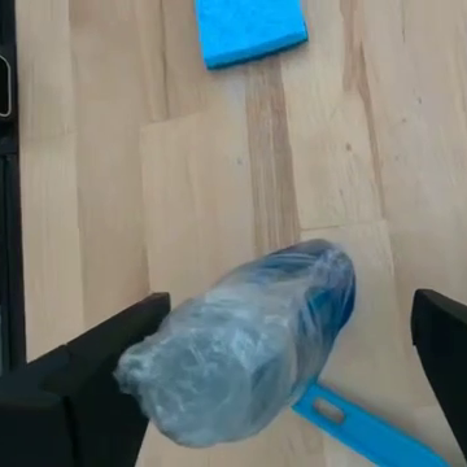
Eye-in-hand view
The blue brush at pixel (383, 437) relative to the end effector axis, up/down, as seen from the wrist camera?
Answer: Down 4.3in
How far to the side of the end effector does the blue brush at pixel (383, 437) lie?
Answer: Right 2.2in
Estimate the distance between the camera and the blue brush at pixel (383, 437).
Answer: 8.1in
